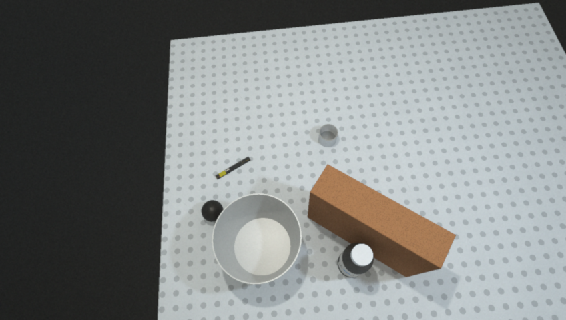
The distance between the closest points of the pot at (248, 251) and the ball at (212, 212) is 1.3 inches.
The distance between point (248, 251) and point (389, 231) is 10.2 inches.
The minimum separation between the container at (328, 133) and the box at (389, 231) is 4.0 inches.
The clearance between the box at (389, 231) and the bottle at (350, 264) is 0.3 inches.
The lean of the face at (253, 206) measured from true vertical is 11°.
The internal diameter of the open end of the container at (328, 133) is 1.3 inches.
